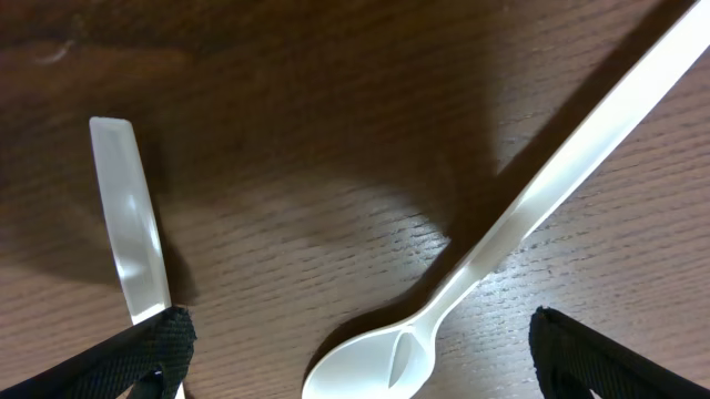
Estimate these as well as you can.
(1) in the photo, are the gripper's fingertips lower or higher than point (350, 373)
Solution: higher
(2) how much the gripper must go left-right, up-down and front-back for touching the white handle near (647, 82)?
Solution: 0.065 metres right, 0.061 metres up, 0.011 metres forward
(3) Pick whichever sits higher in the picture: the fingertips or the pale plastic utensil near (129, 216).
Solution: the pale plastic utensil near (129, 216)
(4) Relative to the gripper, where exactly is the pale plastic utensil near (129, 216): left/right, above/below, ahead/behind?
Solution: 0.053 metres left, 0.031 metres up, 0.003 metres forward
